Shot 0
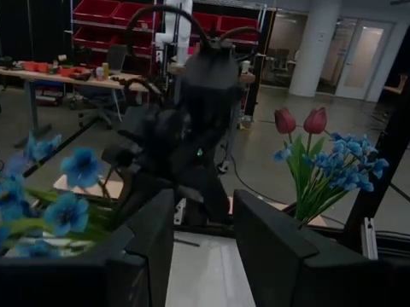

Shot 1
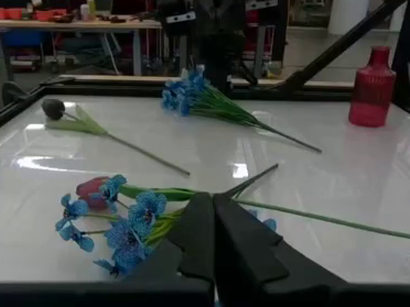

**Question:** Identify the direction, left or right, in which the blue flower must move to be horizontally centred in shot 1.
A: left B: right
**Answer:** B

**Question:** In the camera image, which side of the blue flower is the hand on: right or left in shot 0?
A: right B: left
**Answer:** A

